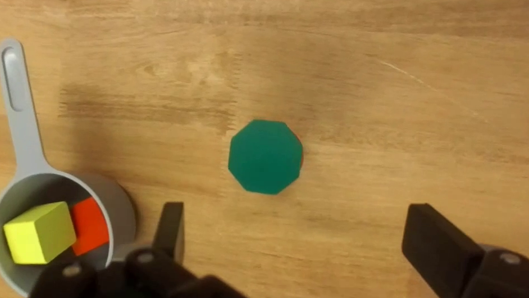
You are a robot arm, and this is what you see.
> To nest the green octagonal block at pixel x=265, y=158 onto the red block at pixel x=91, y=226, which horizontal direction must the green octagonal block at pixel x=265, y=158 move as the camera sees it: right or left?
left
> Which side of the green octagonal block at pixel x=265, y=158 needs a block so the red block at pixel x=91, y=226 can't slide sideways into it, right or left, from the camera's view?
left
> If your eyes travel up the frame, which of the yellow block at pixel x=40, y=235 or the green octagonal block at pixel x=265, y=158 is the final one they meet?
the green octagonal block
